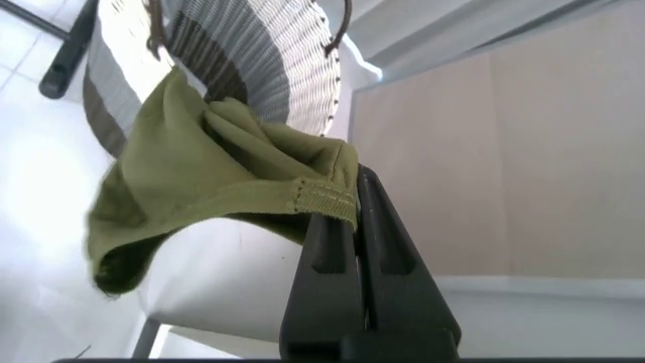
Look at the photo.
how far away is the point at x=220, y=91 from the point at x=100, y=24
I need it in meters. 0.383 m.
how far away is the point at x=450, y=254 from the point at x=133, y=299
I need it in meters. 0.809 m.
how far away is the point at x=626, y=173 from the point at x=631, y=202
I need it in meters. 0.068 m.
Find the depth of the point at x=133, y=299. I need it in meters. 0.707 m.
Let me know the depth of the point at x=450, y=254. I need it in meters. 0.921 m.
What's the depth of the point at x=631, y=202 in this frame? I need it in meters. 0.706 m.
Can you tell me which is farther away, the point at x=100, y=24 or the point at x=170, y=347? The point at x=170, y=347.
